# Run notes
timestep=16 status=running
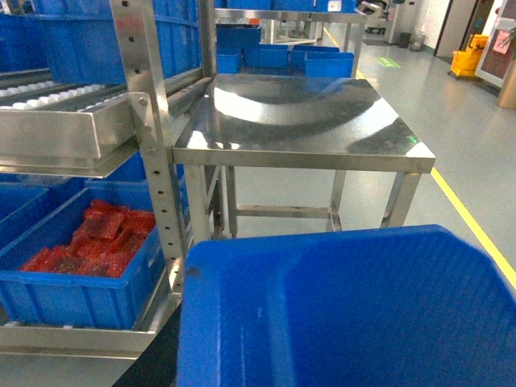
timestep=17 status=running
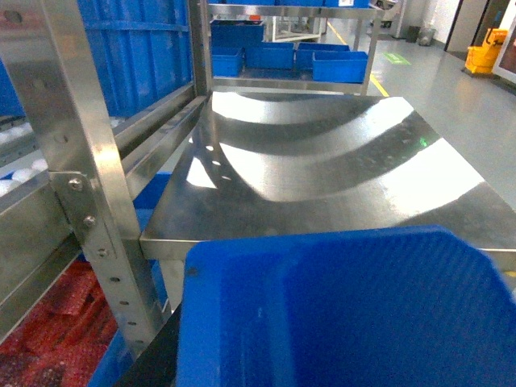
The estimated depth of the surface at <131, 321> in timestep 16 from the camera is eight hundred eighteen millimetres.
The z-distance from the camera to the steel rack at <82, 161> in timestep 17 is three hundred seventeen millimetres.
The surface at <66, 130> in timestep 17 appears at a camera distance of two hundred ninety-seven millimetres.
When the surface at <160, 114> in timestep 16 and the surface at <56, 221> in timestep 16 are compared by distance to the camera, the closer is the surface at <160, 114> in timestep 16.
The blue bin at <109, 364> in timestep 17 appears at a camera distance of five hundred sixty-six millimetres.
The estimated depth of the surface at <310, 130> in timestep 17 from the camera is seven hundred thirty-six millimetres.
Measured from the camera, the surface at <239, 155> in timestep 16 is six hundred ninety-seven millimetres away.
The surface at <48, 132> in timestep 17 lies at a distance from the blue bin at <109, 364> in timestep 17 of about four hundred forty-four millimetres.
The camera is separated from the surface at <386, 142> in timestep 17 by six hundred eighty-nine millimetres.
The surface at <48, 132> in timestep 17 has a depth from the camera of two hundred ninety-eight millimetres.
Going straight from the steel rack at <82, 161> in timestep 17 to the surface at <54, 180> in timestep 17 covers thirty-eight millimetres.
